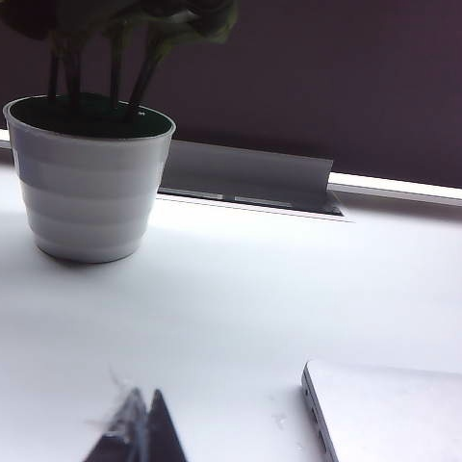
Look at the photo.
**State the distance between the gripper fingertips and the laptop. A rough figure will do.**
about 245 millimeters

